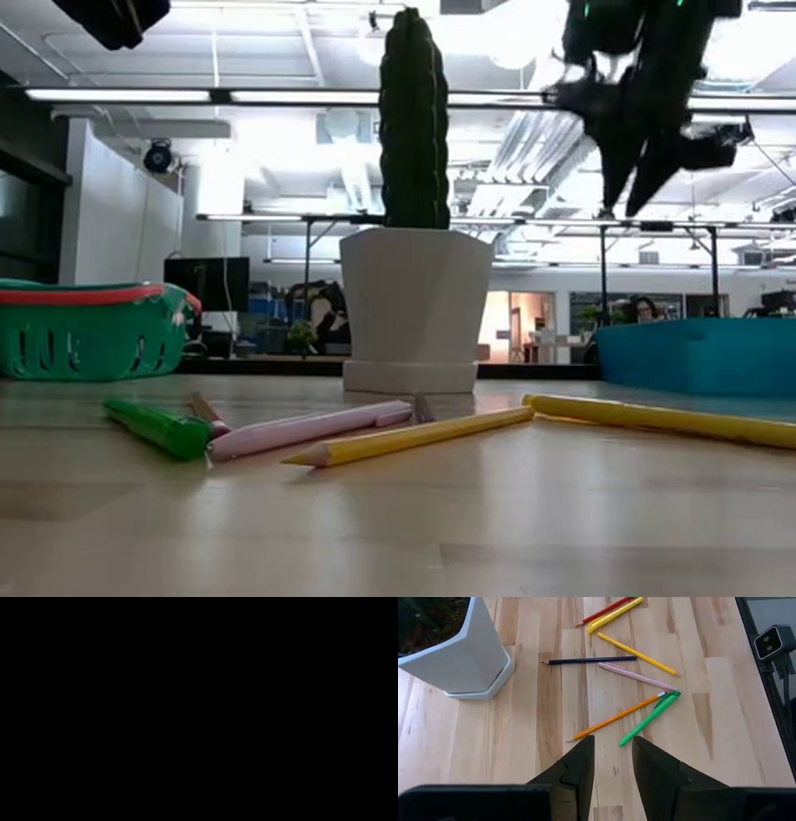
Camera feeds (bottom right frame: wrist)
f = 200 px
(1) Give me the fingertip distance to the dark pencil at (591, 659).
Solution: About 11.3 in.
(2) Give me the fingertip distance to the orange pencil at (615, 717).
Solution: About 9.1 in.
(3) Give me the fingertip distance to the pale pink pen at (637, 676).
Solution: About 10.6 in.
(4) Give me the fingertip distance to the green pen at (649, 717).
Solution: About 9.5 in.
